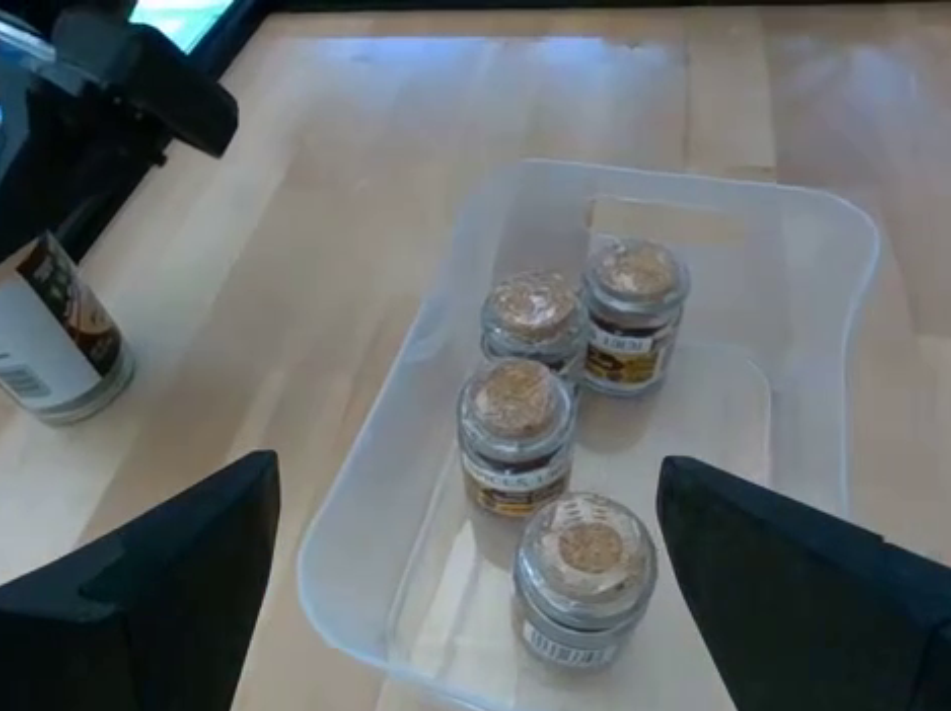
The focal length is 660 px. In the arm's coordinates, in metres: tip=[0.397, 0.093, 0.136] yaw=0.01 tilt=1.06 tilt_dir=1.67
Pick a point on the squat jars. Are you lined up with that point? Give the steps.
Squat jars: at (516, 434)
Spot straight below the gripper: (487, 703)
Offset right in the image ≈ 0.017 m
Offset up in the image ≈ 0.066 m
Image right, in the arm's axes = (cos(yaw), sin(yaw)) = (cos(0.01), sin(0.01)) = (1.000, 0.010)
Image up, in the arm's axes = (-sin(yaw), cos(yaw)) = (-0.010, 1.000)
Move = offset right × image right + offset up × image up = 0.017 × (1.000, 0.010) + 0.066 × (-0.010, 1.000) = (0.016, 0.066) m
New position = tip + move = (0.397, 0.093) + (0.016, 0.066) = (0.413, 0.159) m
Distance to move = √(0.016² + 0.066²) = 0.068 m
Lined up (within 0.02 m)? 0.068 ≥ 0.02, so no
